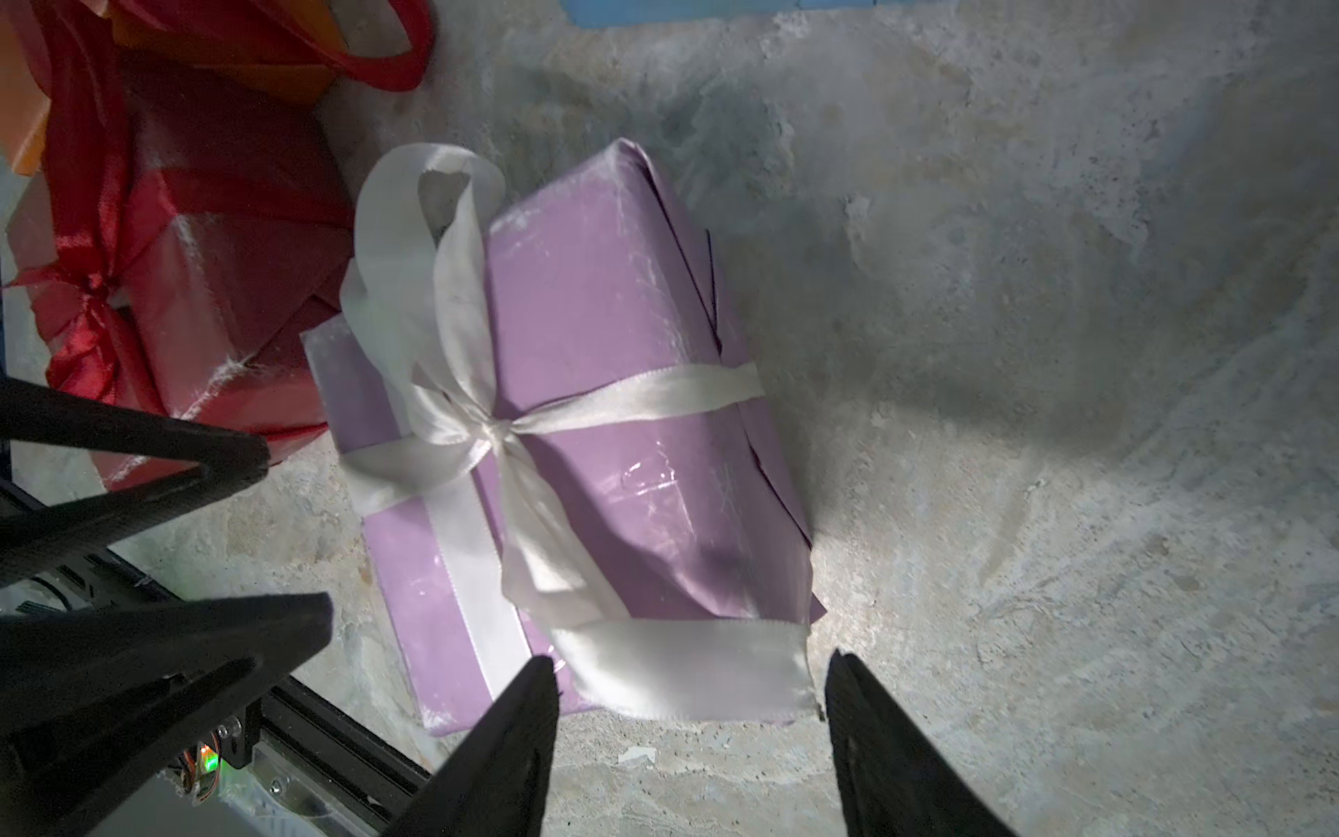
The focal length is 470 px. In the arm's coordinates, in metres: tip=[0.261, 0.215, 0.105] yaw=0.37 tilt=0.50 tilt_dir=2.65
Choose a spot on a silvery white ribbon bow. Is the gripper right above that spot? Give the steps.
Silvery white ribbon bow: at (722, 669)
Where the gripper would land: (712, 629)
Error right in the picture ≈ 0.003 m
Error up in the picture ≈ -0.010 m
Picture right, in the arm's axes = (cos(yaw), sin(yaw)) = (cos(0.37), sin(0.37)) = (0.932, 0.362)
Picture up, in the arm's axes = (-sin(yaw), cos(yaw)) = (-0.362, 0.932)
Move = error right · picture right + error up · picture up = 0.003 · (0.932, 0.362) + (-0.010) · (-0.362, 0.932) = (0.006, -0.008) m
Target = tip + move = (0.261, 0.215) + (0.006, -0.008) = (0.267, 0.207) m
Distance to move = √(0.006² + (-0.008)²) = 0.010 m
Lined up (within 0.02 m)? 0.010 < 0.02, so yes
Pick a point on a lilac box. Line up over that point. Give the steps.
Lilac box: at (607, 300)
Where the gripper would land: (712, 629)
Error right in the picture ≈ -0.029 m
Error up in the picture ≈ 0.075 m
Picture right, in the arm's axes = (cos(yaw), sin(yaw)) = (cos(0.37), sin(0.37)) = (0.932, 0.362)
Picture up, in the arm's axes = (-sin(yaw), cos(yaw)) = (-0.362, 0.932)
Move = error right · picture right + error up · picture up = -0.029 · (0.932, 0.362) + 0.075 · (-0.362, 0.932) = (-0.054, 0.059) m
Target = tip + move = (0.261, 0.215) + (-0.054, 0.059) = (0.207, 0.274) m
Distance to move = √((-0.054)² + 0.059²) = 0.080 m
Lined up to begin with (within 0.02 m)? 0.080 ≥ 0.02, so no
